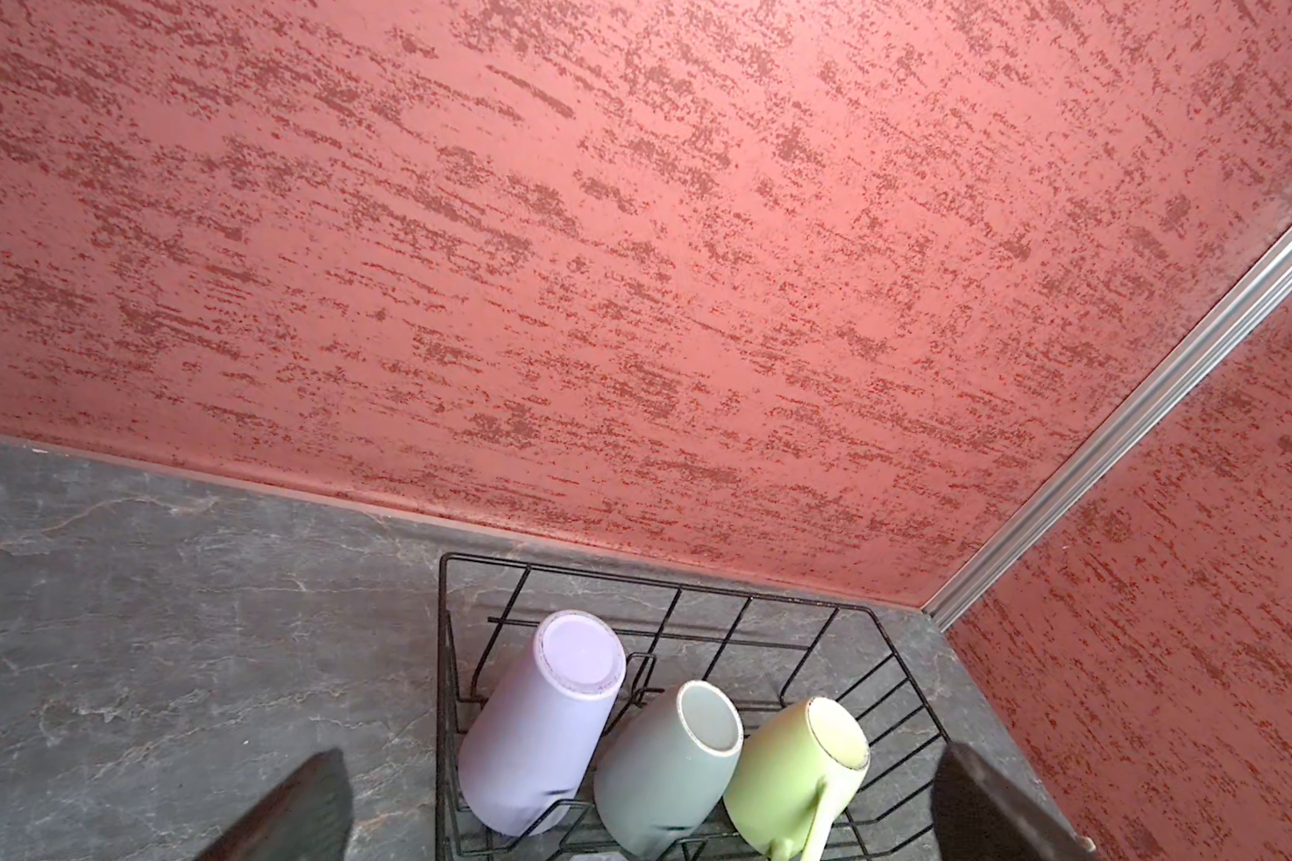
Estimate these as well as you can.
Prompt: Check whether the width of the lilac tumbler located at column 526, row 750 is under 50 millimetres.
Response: no

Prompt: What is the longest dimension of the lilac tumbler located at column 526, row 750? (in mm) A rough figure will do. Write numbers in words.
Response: one hundred forty-two millimetres

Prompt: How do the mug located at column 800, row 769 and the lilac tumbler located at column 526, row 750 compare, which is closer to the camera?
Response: the lilac tumbler

